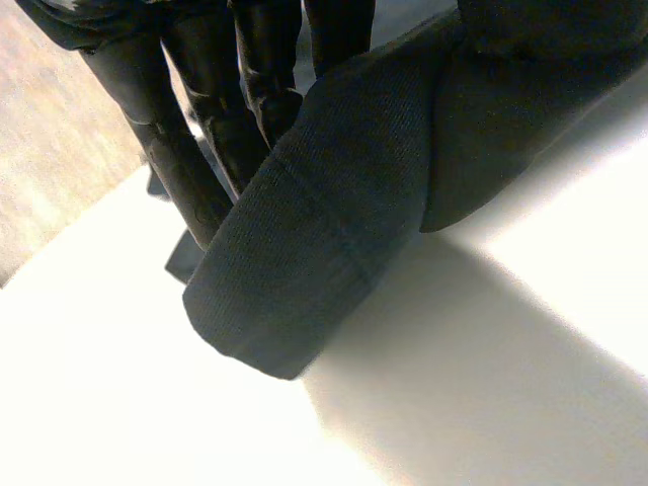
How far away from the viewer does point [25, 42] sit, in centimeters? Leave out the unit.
51
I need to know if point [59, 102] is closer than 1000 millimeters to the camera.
yes
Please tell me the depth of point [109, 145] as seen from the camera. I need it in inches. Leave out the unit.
24
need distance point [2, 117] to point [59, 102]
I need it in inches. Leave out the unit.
3
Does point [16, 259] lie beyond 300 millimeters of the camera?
yes
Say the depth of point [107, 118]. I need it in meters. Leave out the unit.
0.58
